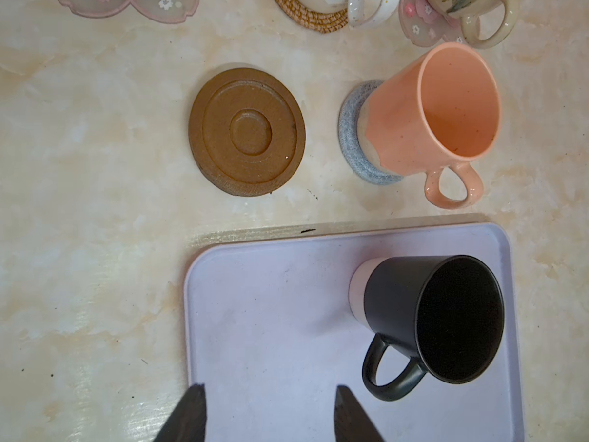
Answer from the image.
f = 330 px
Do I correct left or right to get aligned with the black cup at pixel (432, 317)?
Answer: right
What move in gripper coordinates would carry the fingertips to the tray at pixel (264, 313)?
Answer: left 0.2cm, then down 12.4cm, then forward 17.1cm
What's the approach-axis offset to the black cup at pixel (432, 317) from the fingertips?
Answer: about 16.9cm
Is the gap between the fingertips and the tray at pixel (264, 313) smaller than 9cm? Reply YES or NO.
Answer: NO
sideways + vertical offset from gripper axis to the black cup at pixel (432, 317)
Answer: right 15.4cm, then down 12.9cm
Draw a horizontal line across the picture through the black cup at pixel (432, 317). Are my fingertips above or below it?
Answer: below
